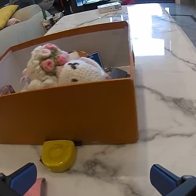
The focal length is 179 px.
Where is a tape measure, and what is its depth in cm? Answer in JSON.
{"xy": [59, 156], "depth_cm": 25.5}
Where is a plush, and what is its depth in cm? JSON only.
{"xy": [64, 71], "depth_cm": 21.0}
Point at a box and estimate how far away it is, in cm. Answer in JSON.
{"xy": [59, 115], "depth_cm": 23.5}
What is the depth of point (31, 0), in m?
1.602
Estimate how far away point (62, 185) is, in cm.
24.5
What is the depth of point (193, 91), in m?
0.303
